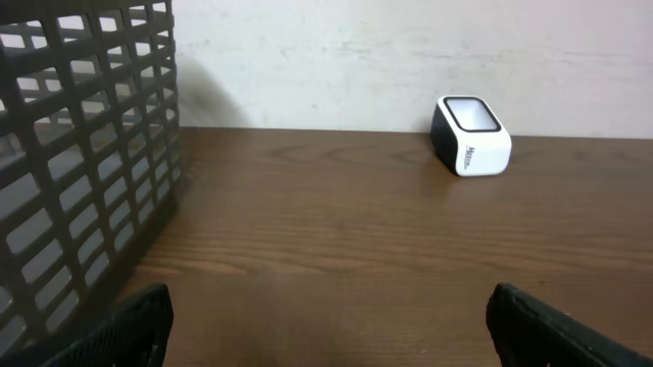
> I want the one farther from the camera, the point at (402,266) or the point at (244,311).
the point at (402,266)
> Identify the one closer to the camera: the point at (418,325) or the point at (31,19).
the point at (31,19)
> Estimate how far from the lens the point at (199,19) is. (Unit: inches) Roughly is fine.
around 20 in
